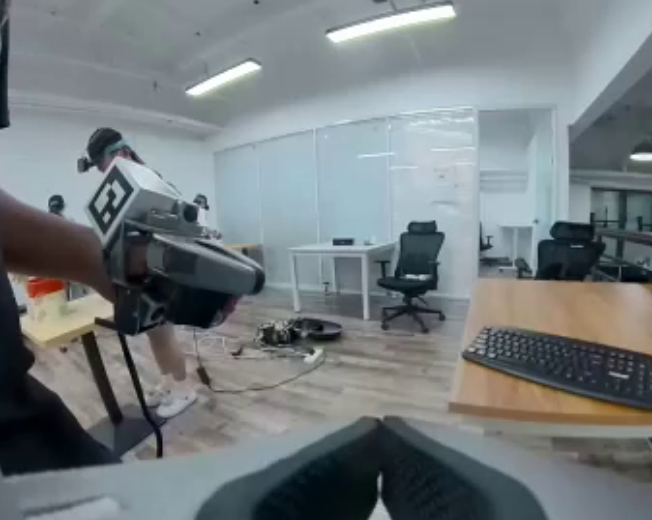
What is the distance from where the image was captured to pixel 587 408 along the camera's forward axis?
0.345 meters

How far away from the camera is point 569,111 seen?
2492 mm

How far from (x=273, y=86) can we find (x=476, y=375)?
5.225 meters

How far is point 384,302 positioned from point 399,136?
220.0cm

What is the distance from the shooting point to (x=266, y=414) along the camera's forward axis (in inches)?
64.68

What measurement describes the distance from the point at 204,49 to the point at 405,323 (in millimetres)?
4721

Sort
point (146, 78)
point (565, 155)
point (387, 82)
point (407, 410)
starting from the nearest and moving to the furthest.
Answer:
1. point (407, 410)
2. point (565, 155)
3. point (387, 82)
4. point (146, 78)

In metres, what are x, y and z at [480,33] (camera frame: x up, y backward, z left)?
(2.862, -2.803, -1.773)

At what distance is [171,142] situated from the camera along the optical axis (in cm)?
489.3

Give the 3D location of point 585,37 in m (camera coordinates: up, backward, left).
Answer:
(2.226, -1.745, -2.342)

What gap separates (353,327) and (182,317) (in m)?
2.757

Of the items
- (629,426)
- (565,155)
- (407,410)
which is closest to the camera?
(629,426)

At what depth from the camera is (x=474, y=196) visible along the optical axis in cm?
324.8

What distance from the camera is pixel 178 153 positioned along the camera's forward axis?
5023 millimetres

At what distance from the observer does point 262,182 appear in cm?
488.7

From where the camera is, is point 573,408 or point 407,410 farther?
point 407,410

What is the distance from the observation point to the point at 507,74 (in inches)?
109.76

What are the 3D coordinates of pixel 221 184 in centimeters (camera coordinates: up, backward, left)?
(138.9, -538.8, 195.1)

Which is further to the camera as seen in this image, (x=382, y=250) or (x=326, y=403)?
(x=382, y=250)

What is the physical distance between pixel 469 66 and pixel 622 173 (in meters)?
4.269

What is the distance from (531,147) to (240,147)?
483.5 cm

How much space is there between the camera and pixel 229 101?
5073 millimetres

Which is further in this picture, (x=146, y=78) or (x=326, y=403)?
(x=146, y=78)
